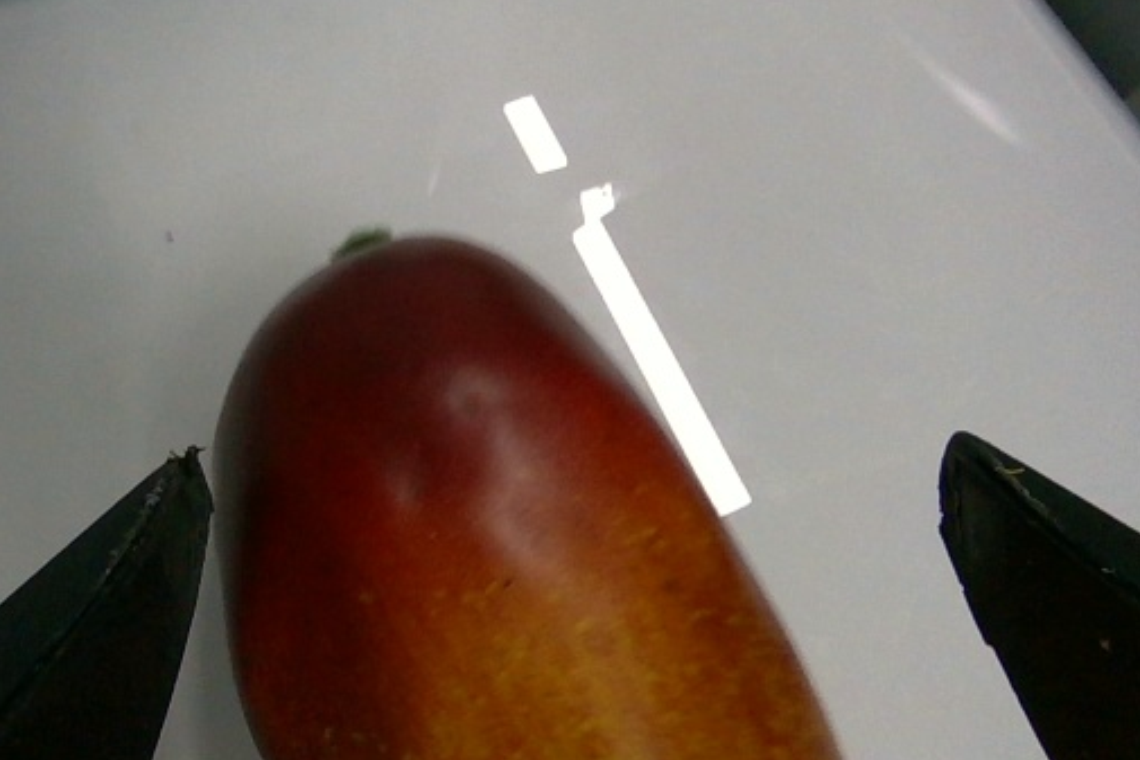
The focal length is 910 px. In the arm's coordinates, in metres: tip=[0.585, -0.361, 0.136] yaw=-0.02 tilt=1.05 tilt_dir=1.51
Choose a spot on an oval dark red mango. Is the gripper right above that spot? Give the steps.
Oval dark red mango: pixel (490, 585)
Going straight down, the gripper lands at: (570, 465)
Offset right in the picture ≈ -0.010 m
Offset up in the picture ≈ -0.013 m
Picture right, in the arm's axes = (cos(yaw), sin(yaw)) = (cos(-0.02), sin(-0.02)) = (1.000, -0.020)
Picture up, in the arm's axes = (-sin(yaw), cos(yaw)) = (0.020, 1.000)
Move = offset right × picture right + offset up × picture up = -0.010 × (1.000, -0.020) + (-0.013) × (0.020, 1.000) = (-0.010, -0.013) m
Goal = tip + move = (0.585, -0.361) + (-0.010, -0.013) = (0.575, -0.374) m
Length of the move = √((-0.010)² + (-0.013)²) = 0.016 m
Lined up (within 0.02 m)? 0.016 < 0.02, so yes
